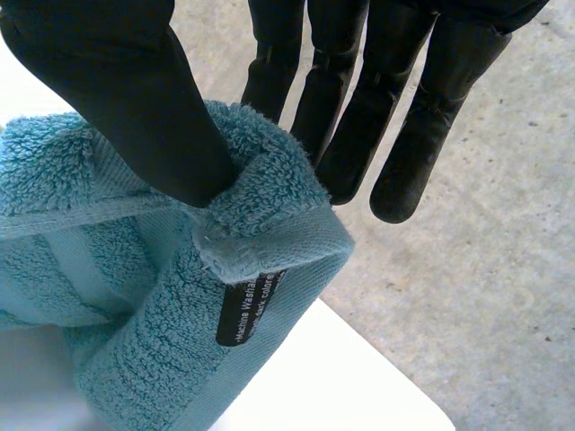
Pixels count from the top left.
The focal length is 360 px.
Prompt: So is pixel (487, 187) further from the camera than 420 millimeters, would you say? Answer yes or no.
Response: Yes

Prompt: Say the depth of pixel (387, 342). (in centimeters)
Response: 63.1 centimeters

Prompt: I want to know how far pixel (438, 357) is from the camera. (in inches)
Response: 24.0 inches

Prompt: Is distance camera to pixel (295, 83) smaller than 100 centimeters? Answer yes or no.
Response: Yes

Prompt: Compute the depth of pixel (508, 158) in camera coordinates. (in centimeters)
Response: 55.3 centimeters

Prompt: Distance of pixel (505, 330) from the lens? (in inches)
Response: 22.7 inches

